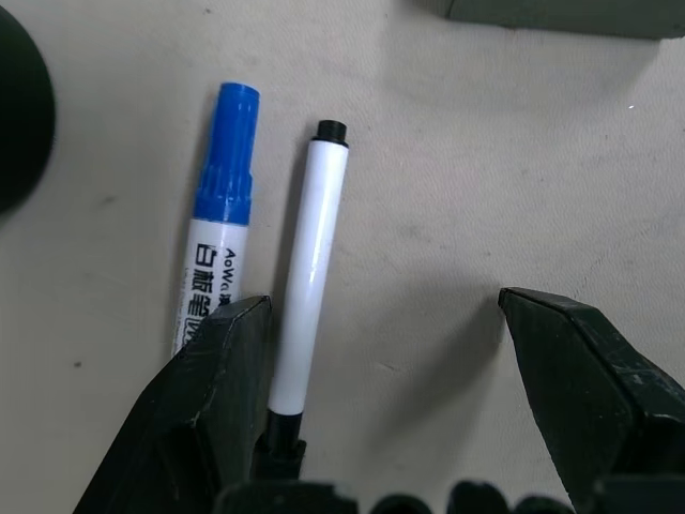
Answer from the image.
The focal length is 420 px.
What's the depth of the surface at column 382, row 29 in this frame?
96 millimetres
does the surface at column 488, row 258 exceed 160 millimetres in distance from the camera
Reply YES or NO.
NO
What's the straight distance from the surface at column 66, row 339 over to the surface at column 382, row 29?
111 millimetres
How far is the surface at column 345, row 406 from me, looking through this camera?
107 millimetres
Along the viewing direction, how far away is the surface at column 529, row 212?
100 millimetres
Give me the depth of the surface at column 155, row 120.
102 millimetres
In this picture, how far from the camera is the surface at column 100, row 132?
103 millimetres
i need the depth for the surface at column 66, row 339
109 millimetres
